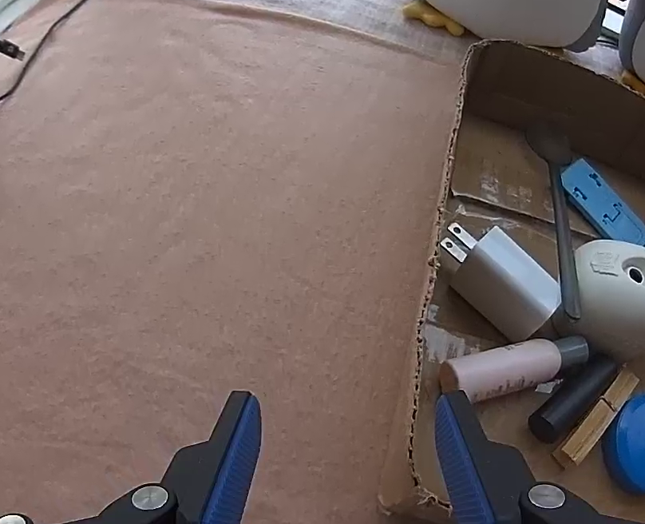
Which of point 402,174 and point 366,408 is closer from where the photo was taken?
point 366,408

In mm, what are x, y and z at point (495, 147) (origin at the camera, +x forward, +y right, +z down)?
(288, 107, -72)

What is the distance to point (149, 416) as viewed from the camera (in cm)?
19.3

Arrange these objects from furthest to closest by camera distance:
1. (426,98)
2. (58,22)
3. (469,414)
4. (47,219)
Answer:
1. (58,22)
2. (426,98)
3. (47,219)
4. (469,414)

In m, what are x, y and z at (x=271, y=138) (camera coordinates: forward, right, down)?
(0.283, -0.030, -0.073)

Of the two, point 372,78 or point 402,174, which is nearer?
point 402,174

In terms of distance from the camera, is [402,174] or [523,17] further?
[523,17]

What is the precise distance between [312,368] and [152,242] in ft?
0.34

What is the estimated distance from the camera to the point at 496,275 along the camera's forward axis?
20.1 cm

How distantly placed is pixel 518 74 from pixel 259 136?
0.17 m

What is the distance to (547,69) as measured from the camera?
264mm

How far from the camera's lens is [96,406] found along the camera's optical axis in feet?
0.63

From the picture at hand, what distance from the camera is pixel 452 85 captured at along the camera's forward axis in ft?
1.08

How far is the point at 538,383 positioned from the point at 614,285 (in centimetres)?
5.6

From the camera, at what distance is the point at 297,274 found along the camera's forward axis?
23.6 centimetres

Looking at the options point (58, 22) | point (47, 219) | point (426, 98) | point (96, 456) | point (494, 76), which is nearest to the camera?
point (96, 456)

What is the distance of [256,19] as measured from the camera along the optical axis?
356 millimetres

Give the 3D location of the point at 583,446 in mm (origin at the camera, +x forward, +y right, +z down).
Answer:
(180, 112, 79)

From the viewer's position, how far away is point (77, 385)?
19.6 centimetres

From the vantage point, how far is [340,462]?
0.624 ft

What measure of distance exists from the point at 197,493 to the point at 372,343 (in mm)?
147

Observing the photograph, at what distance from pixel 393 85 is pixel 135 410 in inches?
10.24

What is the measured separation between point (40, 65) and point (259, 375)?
0.973 feet
